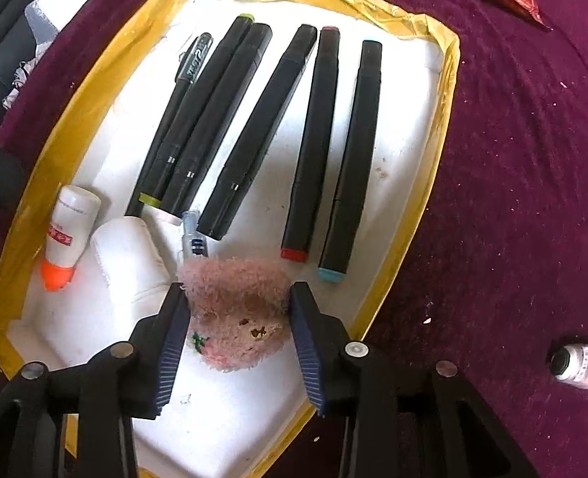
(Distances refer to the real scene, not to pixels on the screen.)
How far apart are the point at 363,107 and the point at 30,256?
22.1cm

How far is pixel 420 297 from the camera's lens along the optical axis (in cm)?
15.2

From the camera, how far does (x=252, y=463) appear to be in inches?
5.43

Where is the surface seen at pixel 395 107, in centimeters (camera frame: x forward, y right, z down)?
(15.7, 6.0, -7.1)

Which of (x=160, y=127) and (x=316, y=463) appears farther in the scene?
(x=160, y=127)

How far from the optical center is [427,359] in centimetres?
14.8

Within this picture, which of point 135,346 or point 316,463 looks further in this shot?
point 316,463

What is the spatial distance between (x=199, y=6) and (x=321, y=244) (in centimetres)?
18.3

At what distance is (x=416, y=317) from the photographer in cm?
15.1

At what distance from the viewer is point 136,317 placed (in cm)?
12.7

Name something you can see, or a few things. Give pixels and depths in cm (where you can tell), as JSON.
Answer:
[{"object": "fuzzy pink toy", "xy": [238, 309], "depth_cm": 11.6}, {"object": "orange cap", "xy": [58, 276], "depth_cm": 15.3}, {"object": "small clear vial", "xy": [193, 236]}, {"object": "white tube", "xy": [133, 263], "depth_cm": 13.3}, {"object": "small bottle", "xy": [583, 364]}]

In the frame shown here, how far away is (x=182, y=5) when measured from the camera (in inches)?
6.31

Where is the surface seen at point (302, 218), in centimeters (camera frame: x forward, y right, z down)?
(14.5, 0.4, -1.0)

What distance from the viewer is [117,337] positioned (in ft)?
0.51

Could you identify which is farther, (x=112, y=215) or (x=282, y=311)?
(x=112, y=215)

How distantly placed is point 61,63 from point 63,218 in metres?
0.18

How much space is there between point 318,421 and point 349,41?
0.22 m

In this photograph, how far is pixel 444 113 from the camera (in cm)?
11.7
